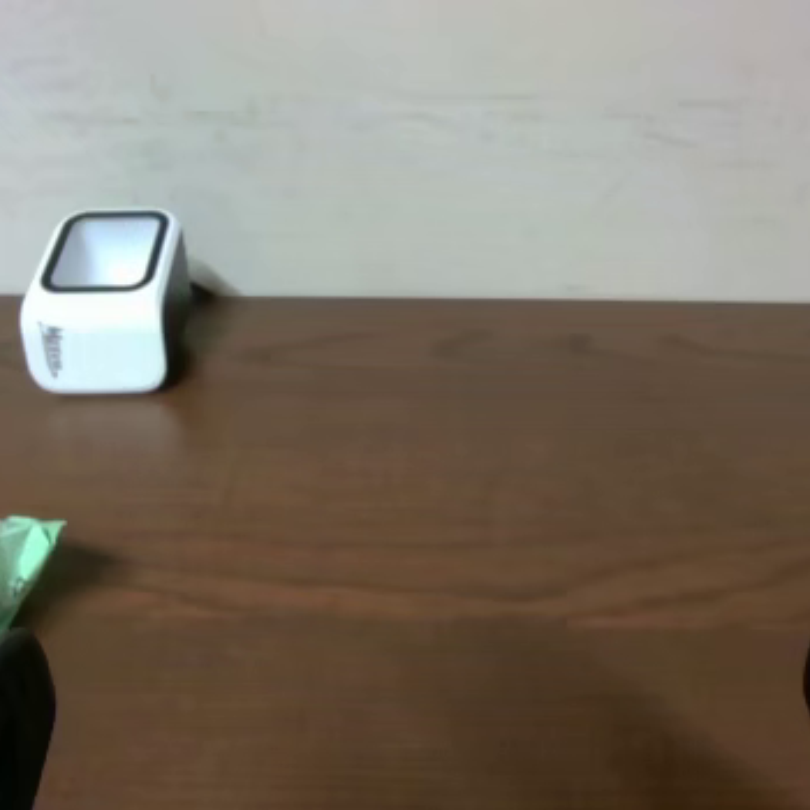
Gripper needs to go left or right to reach the small white box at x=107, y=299?
A. left
B. right
A. left
Project the fingertip-to-small white box vector onto the approach axis: how long is it?
A. 37.1 centimeters
B. 116.7 centimeters
C. 65.8 centimeters
A. 37.1 centimeters
